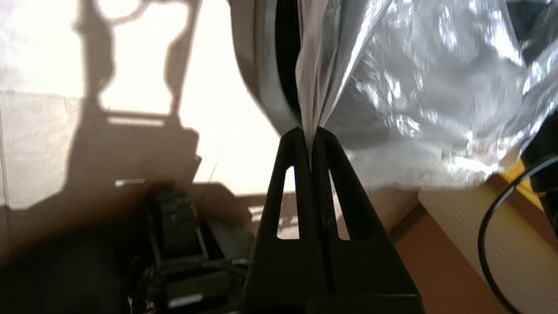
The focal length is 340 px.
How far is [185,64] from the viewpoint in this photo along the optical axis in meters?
0.446

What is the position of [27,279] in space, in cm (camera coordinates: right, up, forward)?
(-37.2, -18.1, 49.0)

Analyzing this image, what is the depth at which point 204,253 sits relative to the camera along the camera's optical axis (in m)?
0.526

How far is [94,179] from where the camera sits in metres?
0.520

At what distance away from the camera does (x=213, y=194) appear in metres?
0.670

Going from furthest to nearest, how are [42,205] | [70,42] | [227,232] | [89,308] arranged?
[227,232]
[42,205]
[89,308]
[70,42]

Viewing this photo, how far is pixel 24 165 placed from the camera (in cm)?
45.1

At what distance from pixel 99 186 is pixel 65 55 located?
230 mm

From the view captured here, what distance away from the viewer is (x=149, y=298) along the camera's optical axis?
1.375 feet

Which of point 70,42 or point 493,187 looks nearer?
point 70,42

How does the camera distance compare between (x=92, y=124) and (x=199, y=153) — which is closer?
(x=92, y=124)

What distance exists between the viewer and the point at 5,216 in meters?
0.499

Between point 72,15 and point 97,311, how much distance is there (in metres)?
0.355

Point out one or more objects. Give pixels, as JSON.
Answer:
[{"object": "bag", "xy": [411, 66]}]

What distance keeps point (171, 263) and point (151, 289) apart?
5.3 cm

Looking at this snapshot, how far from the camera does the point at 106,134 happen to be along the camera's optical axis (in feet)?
1.547

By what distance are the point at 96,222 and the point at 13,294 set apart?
0.488 feet

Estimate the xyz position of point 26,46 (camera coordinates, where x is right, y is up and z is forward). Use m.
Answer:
(-0.271, 0.118, 0.353)
